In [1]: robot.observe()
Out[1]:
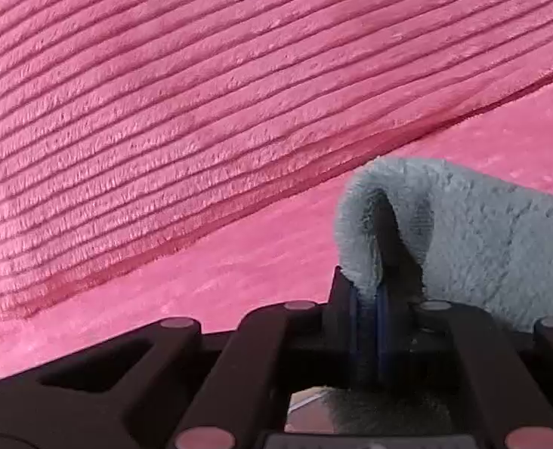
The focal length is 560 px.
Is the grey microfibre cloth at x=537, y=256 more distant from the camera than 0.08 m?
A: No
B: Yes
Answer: B
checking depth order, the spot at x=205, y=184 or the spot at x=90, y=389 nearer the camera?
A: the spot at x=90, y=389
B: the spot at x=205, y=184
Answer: A
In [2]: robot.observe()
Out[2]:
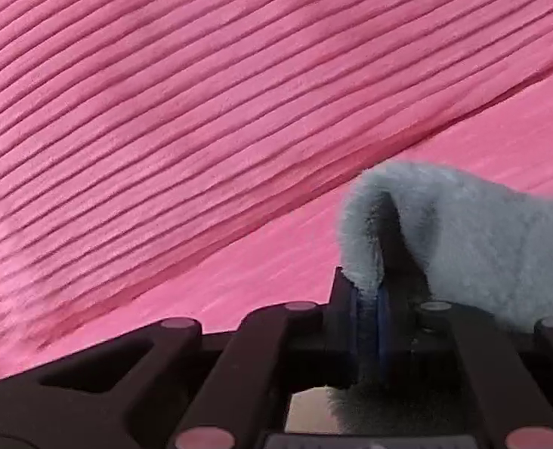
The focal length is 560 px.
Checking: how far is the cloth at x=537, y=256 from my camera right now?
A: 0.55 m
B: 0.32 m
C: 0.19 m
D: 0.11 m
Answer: D
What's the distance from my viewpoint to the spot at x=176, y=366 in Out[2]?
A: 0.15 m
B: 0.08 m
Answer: B
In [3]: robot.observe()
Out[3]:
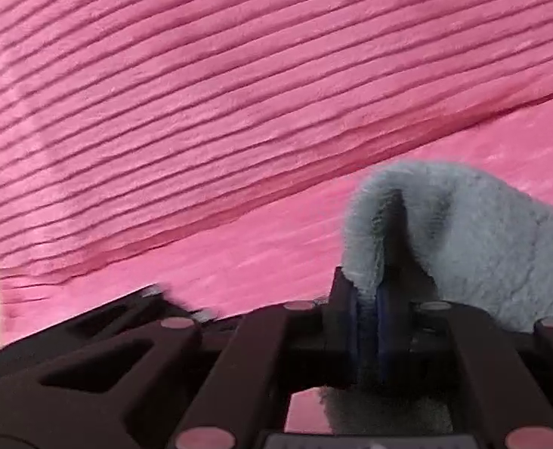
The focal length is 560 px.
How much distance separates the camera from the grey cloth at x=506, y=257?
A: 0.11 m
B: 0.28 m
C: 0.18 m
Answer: A
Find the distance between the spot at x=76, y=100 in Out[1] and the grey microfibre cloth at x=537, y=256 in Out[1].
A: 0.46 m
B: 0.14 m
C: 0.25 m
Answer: A
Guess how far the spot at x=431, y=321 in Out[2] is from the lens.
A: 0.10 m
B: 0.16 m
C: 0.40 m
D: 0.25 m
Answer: A
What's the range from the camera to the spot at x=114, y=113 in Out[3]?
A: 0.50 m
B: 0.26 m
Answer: A
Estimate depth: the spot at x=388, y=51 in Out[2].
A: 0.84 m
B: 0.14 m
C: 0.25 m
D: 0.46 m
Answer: D
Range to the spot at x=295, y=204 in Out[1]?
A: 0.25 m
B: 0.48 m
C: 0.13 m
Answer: B
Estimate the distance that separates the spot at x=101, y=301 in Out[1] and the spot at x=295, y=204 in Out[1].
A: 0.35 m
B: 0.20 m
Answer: B
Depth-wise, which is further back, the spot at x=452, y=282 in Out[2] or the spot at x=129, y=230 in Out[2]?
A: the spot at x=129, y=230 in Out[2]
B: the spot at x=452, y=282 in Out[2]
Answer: A
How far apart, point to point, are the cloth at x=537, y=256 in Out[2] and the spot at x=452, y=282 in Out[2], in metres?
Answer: 0.02 m
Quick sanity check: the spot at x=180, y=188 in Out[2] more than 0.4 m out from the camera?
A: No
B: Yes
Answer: B
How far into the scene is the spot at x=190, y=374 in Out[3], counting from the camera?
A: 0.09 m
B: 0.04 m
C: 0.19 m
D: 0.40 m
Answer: A
